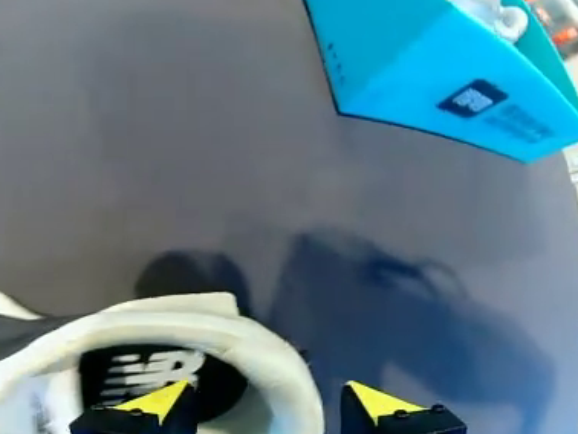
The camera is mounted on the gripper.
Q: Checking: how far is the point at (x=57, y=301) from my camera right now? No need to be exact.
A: 0.15 meters.
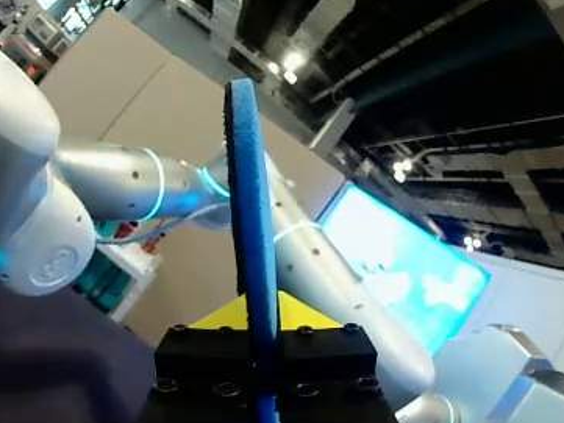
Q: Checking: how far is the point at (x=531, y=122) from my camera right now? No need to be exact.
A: 4.25 meters.
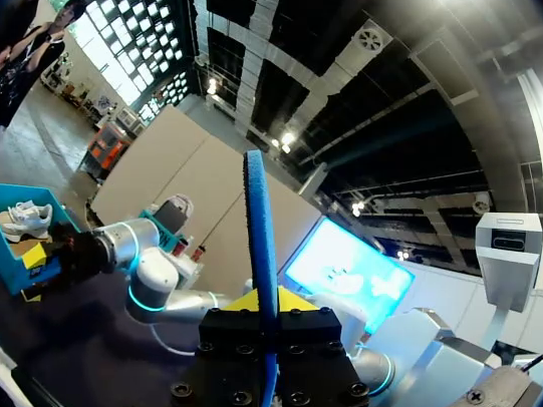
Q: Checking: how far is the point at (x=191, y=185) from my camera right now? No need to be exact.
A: 2.18 meters.
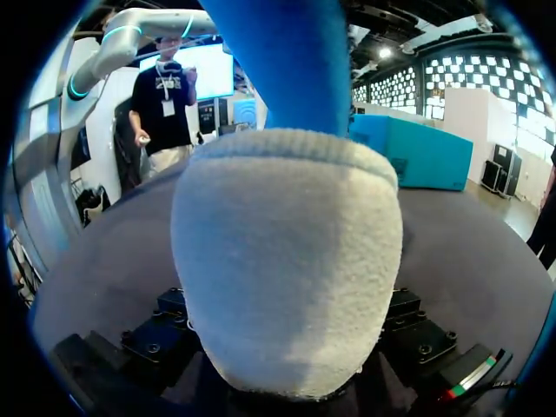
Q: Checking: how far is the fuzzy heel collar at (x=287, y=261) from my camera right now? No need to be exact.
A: 0.04 meters.
